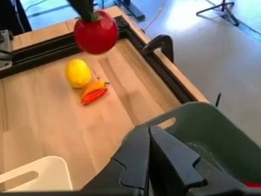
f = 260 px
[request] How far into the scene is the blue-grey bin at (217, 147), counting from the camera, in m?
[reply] About 0.37 m
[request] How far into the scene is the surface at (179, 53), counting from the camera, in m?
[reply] About 2.09 m
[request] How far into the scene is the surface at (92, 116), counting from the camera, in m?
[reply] About 0.48 m
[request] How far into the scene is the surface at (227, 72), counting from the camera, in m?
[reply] About 1.86 m
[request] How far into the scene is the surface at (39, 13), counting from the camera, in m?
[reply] About 2.82 m
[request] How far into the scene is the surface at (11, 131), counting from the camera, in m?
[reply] About 0.47 m
